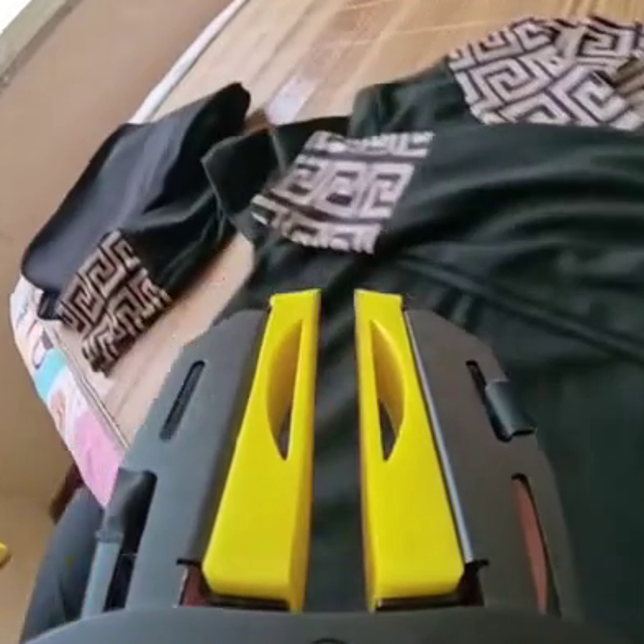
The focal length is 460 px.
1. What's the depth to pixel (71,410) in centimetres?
43.2 cm
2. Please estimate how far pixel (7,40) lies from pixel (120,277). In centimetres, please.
115.6 cm
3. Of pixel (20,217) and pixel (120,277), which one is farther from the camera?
Pixel (20,217)
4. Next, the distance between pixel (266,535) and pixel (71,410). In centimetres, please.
44.9 cm
